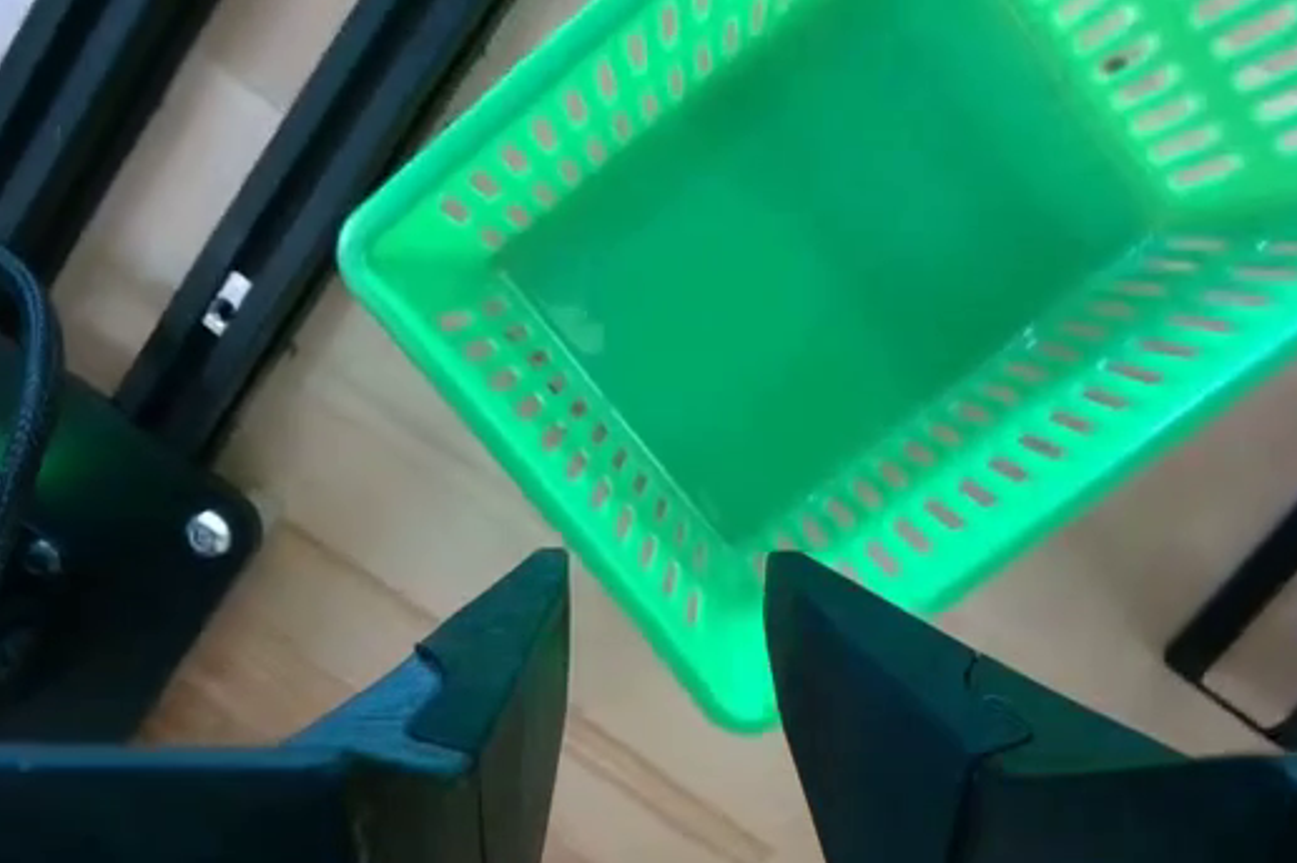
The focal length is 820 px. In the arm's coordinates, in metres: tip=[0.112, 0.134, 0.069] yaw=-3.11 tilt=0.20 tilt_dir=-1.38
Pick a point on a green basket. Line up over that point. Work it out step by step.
Green basket: pixel (844, 254)
Where the gripper would land: (664, 477)
Offset right in the picture ~ 0.041 m
Offset up in the picture ~ 0.051 m
Picture right, in the arm's axes = (cos(yaw), sin(yaw)) = (cos(-3.11), sin(-3.11)) = (-1.000, -0.032)
Picture up, in the arm's axes = (-sin(yaw), cos(yaw)) = (0.032, -1.000)
Move = offset right * picture right + offset up * picture up = 0.041 * (-1.000, -0.032) + 0.051 * (0.032, -1.000) = (-0.039, -0.052) m
Goal = tip + move = (0.112, 0.134) + (-0.039, -0.052) = (0.073, 0.082) m
Distance to move = sqrt((-0.039)**2 + (-0.052)**2) = 0.065 m
Already lined up (within 0.02 m)? 0.065 >= 0.02, so no
